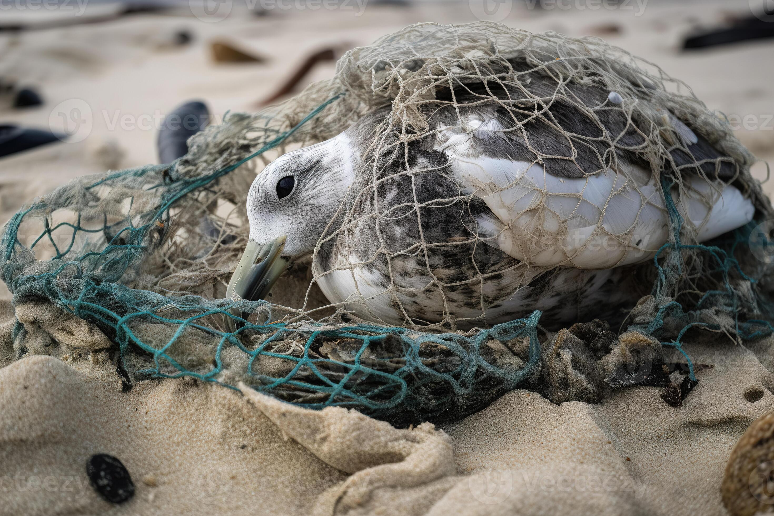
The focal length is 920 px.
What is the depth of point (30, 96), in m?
1.292
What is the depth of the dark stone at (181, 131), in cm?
87.5
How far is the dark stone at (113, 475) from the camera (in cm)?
48.0
